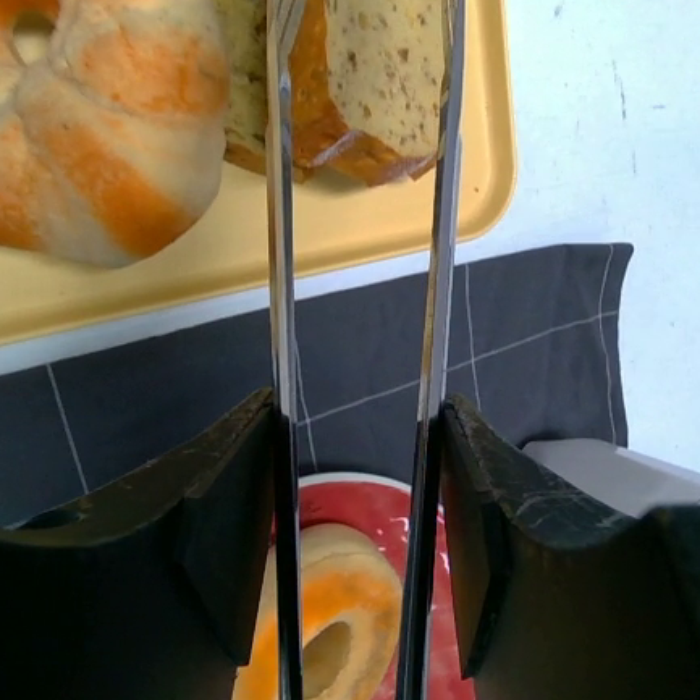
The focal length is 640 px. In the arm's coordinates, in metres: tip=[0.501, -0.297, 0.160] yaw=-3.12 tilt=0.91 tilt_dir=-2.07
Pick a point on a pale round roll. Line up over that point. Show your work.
Pale round roll: pixel (350, 582)
Going straight down, the gripper lands at: (198, 340)
Gap right in the picture ~ 0.046 m
Gap up in the picture ~ -0.099 m
Picture right, in the arm's axes = (cos(yaw), sin(yaw)) = (cos(-3.12), sin(-3.12)) = (-1.000, -0.022)
Picture up, in the arm's axes = (-sin(yaw), cos(yaw)) = (0.022, -1.000)
Move = gap right * picture right + gap up * picture up = 0.046 * (-1.000, -0.022) + (-0.099) * (0.022, -1.000) = (-0.048, 0.098) m
Target = tip + move = (0.501, -0.297) + (-0.048, 0.098) = (0.453, -0.199) m
Length of the move = sqrt((-0.048)**2 + 0.098**2) = 0.109 m
Lined up before the move (within 0.02 m)? 0.109 >= 0.02, so no
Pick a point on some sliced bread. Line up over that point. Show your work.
Sliced bread: pixel (367, 62)
Going straight down, the gripper lands at: (198, 340)
Gap right in the picture ~ 0.044 m
Gap up in the picture ~ 0.101 m
Picture right, in the arm's axes = (cos(yaw), sin(yaw)) = (cos(-3.12), sin(-3.12)) = (-1.000, -0.022)
Picture up, in the arm's axes = (-sin(yaw), cos(yaw)) = (0.022, -1.000)
Move = gap right * picture right + gap up * picture up = 0.044 * (-1.000, -0.022) + 0.101 * (0.022, -1.000) = (-0.042, -0.102) m
Target = tip + move = (0.501, -0.297) + (-0.042, -0.102) = (0.459, -0.399) m
Length of the move = sqrt((-0.042)**2 + (-0.102)**2) = 0.110 m
Lined up before the move (within 0.02 m)? 0.110 >= 0.02, so no
